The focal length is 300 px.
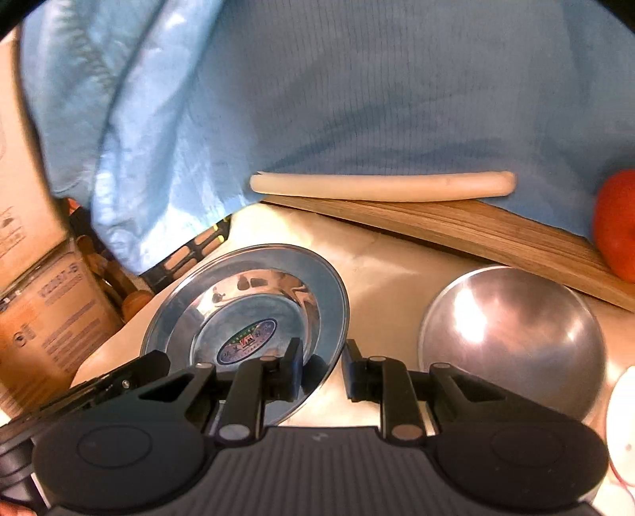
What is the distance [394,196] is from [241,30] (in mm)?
194

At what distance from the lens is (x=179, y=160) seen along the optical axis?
0.823 ft

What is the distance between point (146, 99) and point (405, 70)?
0.191 m

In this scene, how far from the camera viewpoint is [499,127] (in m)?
0.171

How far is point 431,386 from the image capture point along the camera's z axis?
8.4cm

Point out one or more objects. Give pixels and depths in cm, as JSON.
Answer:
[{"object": "steel plate", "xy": [246, 313], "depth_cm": 20.1}, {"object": "bowl", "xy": [516, 337], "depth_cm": 15.8}]

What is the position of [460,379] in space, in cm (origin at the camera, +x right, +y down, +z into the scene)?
(4.3, 3.2, 7.9)

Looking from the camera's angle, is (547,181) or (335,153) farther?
(335,153)

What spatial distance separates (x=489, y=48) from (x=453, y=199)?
0.406 feet

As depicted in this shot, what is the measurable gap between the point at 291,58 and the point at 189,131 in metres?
0.115

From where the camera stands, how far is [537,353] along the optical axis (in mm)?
147

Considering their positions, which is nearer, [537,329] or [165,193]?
[537,329]

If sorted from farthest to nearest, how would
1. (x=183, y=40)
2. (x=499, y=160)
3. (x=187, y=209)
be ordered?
1. (x=187, y=209)
2. (x=499, y=160)
3. (x=183, y=40)

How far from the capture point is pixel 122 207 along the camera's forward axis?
0.215m

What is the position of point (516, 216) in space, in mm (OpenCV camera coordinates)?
(146, -43, 182)

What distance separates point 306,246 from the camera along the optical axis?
0.312m

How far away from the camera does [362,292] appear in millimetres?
253

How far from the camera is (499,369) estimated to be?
15.9 centimetres
